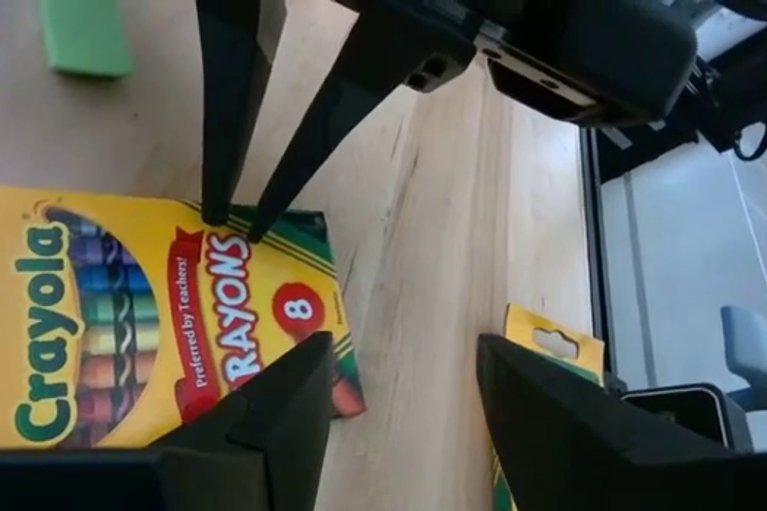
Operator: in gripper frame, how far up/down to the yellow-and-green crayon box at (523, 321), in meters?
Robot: down by 0.041 m
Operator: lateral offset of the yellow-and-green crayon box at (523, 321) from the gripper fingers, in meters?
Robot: right by 0.062 m
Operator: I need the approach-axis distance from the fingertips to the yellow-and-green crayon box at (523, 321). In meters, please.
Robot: about 0.098 m
